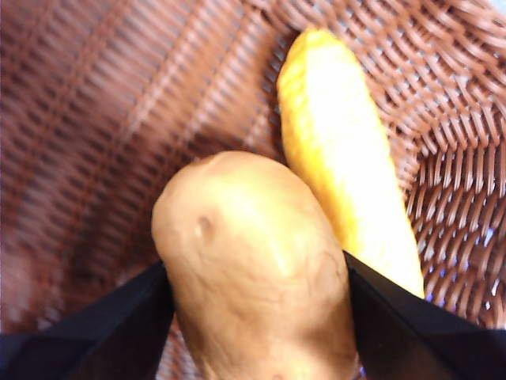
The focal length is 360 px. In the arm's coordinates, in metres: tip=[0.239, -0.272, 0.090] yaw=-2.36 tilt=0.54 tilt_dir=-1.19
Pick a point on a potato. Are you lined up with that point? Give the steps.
Potato: pixel (257, 262)
Going straight down, the gripper lands at: (258, 263)
Offset right in the picture: about -0.010 m
Offset up in the picture: about 0.003 m
Picture right, in the arm's axes = (cos(yaw), sin(yaw)) = (cos(-2.36), sin(-2.36)) = (-0.710, -0.704)
Picture up, in the arm's axes = (-sin(yaw), cos(yaw)) = (0.704, -0.710)
Move = offset right * picture right + offset up * picture up = -0.010 * (-0.710, -0.704) + 0.003 * (0.704, -0.710) = (0.009, 0.005) m
Target = tip + move = (0.239, -0.272) + (0.009, 0.005) = (0.248, -0.267) m
Distance to move = sqrt(0.009^2 + 0.005^2) = 0.010 m
Lined up (within 0.02 m)? 0.010 < 0.02, so yes
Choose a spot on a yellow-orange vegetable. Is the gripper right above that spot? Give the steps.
Yellow-orange vegetable: pixel (348, 158)
Going straight down, the gripper lands at: (258, 263)
Offset right in the picture: about 0.036 m
Offset up in the picture: about 0.040 m
Picture right, in the arm's axes = (cos(yaw), sin(yaw)) = (cos(-2.36), sin(-2.36)) = (-0.710, -0.704)
Picture up, in the arm's axes = (-sin(yaw), cos(yaw)) = (0.704, -0.710)
Move = offset right * picture right + offset up * picture up = 0.036 * (-0.710, -0.704) + 0.040 * (0.704, -0.710) = (0.003, -0.054) m
Target = tip + move = (0.239, -0.272) + (0.003, -0.054) = (0.242, -0.326) m
Distance to move = sqrt(0.003^2 + (-0.054)^2) = 0.054 m
Lined up (within 0.02 m)? 0.054 >= 0.02, so no
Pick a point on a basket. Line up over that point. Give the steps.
Basket: pixel (103, 119)
Going straight down, the gripper lands at: (258, 263)
Offset right in the picture: about -0.060 m
Offset up in the picture: about 0.058 m
Picture right, in the arm's axes = (cos(yaw), sin(yaw)) = (cos(-2.36), sin(-2.36)) = (-0.710, -0.704)
Picture up, in the arm's axes = (-sin(yaw), cos(yaw)) = (0.704, -0.710)
Move = offset right * picture right + offset up * picture up = -0.060 * (-0.710, -0.704) + 0.058 * (0.704, -0.710) = (0.083, 0.001) m
Target = tip + move = (0.239, -0.272) + (0.083, 0.001) = (0.322, -0.271) m
Distance to move = sqrt(0.083^2 + 0.001^2) = 0.083 m
Already lined up (within 0.02 m)? 0.083 >= 0.02, so no
